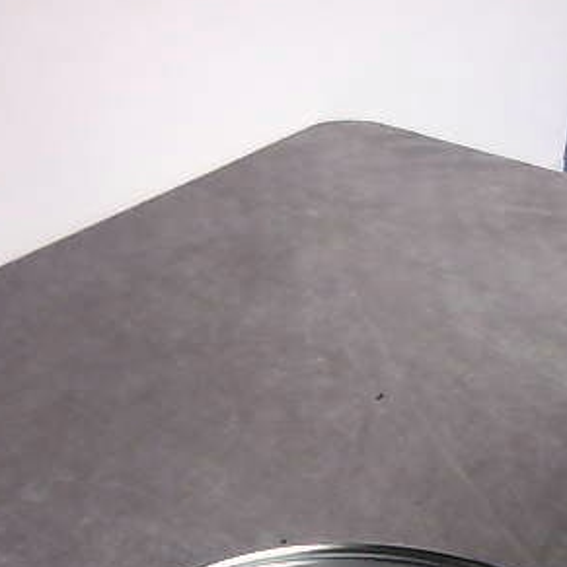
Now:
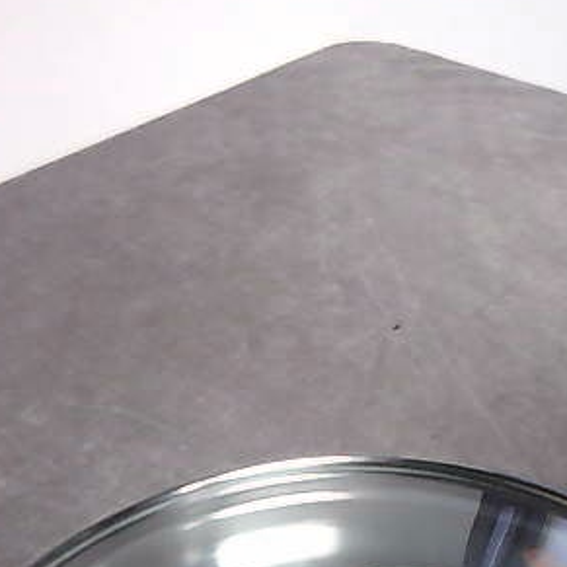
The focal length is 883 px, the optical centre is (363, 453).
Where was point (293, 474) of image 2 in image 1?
[277, 561]
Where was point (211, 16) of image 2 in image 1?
[199, 103]
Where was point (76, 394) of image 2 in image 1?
[75, 470]
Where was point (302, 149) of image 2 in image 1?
[288, 225]
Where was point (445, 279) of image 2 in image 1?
[426, 349]
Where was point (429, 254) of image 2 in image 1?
[410, 325]
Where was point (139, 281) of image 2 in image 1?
[133, 358]
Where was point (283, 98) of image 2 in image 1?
[269, 177]
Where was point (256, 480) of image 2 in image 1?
out of view
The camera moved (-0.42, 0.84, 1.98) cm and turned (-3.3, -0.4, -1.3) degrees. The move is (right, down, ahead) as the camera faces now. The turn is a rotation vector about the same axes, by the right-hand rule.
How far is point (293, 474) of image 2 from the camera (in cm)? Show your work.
Match in image 1: (277, 561)
Lens distortion: small
Corrected for the turn = (277, 561) rotated by (3.3, 0.4, 1.3) degrees = (282, 508)
Parallax in y = 508 - 474 = 34 px
Pixels from centre = 508 - 453 = 55 px
Depth = (focal length * move down - pixels from centre * move ahead) / parallax = (883 * 0.84 - 55 * 1.98) / 34 = (741.72 - 108.9) / 34 = 632.82 / 34 = 18.6 cm
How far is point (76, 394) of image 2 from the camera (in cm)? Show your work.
Match in image 1: (75, 470)
Lens distortion: small
Corrected for the turn = (75, 470) rotated by (3.3, 0.4, 1.3) degrees = (82, 413)
Parallax in y = 413 - 394 = 19 px
Pixels from centre = 413 - 453 = -40 px
Depth = (focal length * move down - pixels from centre * move ahead) / parallax = (883 * 0.84 - (-40) * 1.98) / 19 = (741.72 - (-79.2)) / 19 = 820.92 / 19 = 43.2 cm
